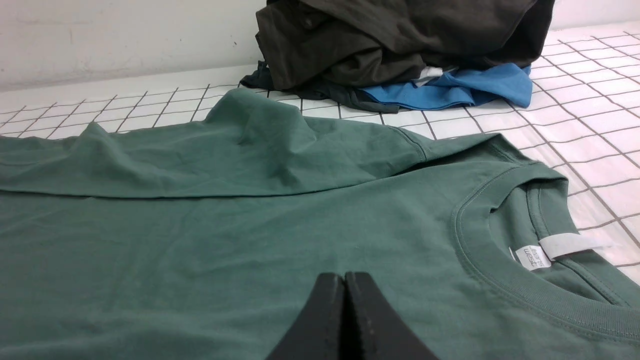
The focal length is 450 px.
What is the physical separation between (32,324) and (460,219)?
0.319m

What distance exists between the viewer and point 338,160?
43.2 centimetres

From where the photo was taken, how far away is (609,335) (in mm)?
250

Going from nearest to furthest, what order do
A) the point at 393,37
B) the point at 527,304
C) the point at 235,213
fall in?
the point at 527,304 → the point at 235,213 → the point at 393,37

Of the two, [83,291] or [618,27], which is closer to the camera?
[83,291]

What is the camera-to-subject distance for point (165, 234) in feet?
1.263

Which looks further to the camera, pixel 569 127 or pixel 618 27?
pixel 618 27

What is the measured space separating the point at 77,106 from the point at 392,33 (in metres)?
0.474

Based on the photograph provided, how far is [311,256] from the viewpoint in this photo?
0.343 m

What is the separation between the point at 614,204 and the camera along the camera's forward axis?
13.83 inches

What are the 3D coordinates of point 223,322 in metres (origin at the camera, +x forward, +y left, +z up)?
(0.297, 0.069, -0.088)

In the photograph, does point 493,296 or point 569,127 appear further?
point 569,127

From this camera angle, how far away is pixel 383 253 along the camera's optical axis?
335mm

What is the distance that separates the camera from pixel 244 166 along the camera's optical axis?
0.457m

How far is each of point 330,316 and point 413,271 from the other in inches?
9.24

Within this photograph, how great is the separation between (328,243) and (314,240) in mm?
12

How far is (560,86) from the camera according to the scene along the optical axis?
0.541m

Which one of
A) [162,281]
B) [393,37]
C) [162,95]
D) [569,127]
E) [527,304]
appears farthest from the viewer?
[162,95]

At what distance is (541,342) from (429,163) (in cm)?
20.1

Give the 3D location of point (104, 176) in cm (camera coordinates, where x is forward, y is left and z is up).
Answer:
(47.0, 23.2, 1.2)

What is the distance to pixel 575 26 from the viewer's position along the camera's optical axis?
72.3 cm

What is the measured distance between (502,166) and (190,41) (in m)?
0.566

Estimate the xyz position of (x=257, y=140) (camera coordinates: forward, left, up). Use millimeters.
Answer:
(473, 76, 50)
